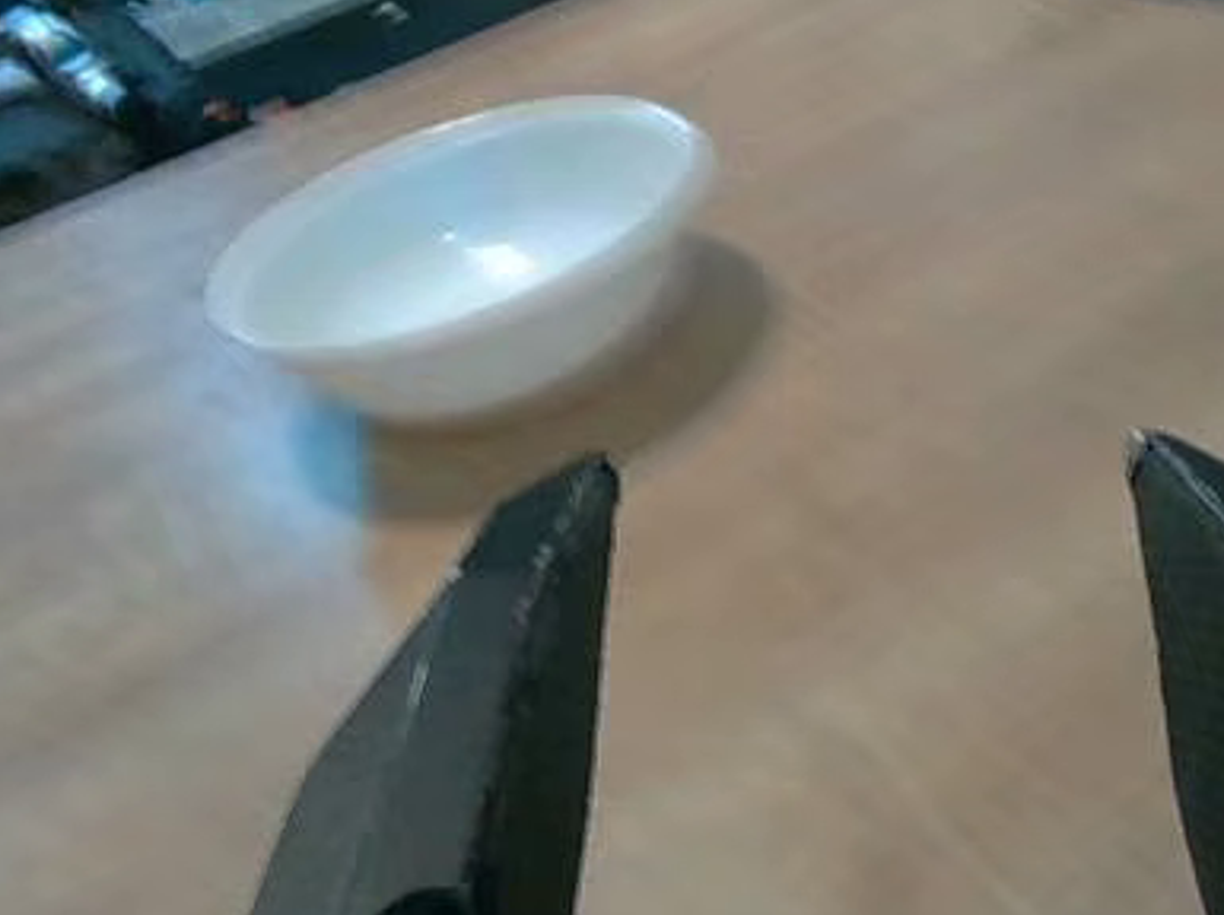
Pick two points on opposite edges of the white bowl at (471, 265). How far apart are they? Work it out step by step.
Physical size ≈ 13.4 cm
Opposite edges: (254, 349), (711, 173)
Size in the image = √((711 - 254)² + (349 - 173)²) = 490 px
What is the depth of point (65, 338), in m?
0.494
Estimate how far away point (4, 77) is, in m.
1.745
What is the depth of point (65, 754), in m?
0.285
